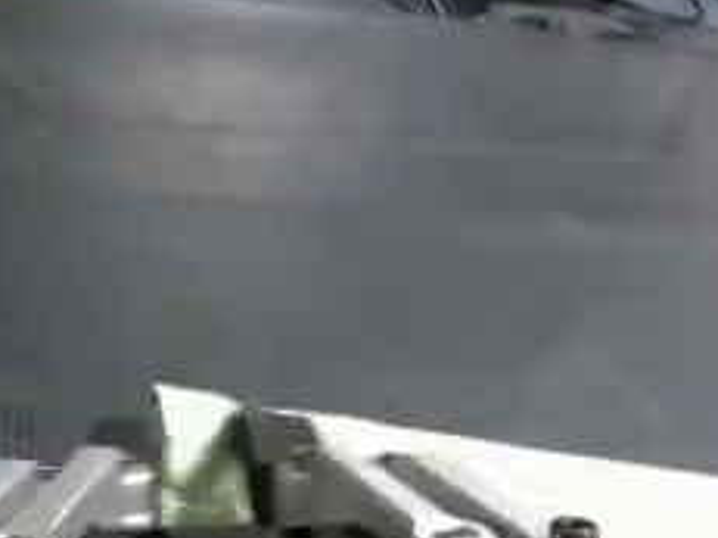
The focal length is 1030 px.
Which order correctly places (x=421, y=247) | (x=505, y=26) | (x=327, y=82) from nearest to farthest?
(x=421, y=247)
(x=327, y=82)
(x=505, y=26)

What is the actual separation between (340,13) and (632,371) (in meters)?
0.177

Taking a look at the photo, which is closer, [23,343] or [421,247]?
[23,343]

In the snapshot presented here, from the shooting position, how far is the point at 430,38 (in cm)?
39.0

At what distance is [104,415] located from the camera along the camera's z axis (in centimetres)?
22.4

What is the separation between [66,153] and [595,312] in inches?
6.06

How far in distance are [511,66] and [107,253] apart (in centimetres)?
19.2

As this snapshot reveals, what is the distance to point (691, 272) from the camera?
325mm

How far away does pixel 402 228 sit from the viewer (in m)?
0.303

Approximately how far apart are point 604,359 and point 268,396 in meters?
0.095

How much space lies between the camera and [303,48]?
36.2cm

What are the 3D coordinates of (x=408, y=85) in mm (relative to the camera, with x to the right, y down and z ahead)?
(16, -64, 361)

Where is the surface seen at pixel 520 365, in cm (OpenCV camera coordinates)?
(3.9, 2.4, 27.4)

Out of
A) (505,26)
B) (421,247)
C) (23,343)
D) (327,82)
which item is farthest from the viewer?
(505,26)

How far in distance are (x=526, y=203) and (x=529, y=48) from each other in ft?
0.330

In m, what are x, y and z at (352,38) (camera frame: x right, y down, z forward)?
(-0.003, -0.084, 0.375)

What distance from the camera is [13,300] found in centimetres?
23.9

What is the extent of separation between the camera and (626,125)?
0.379 meters

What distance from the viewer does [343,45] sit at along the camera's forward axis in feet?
1.219

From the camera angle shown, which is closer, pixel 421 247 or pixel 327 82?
pixel 421 247

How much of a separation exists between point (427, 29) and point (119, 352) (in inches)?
8.27

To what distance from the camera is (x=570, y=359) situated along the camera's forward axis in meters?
0.282
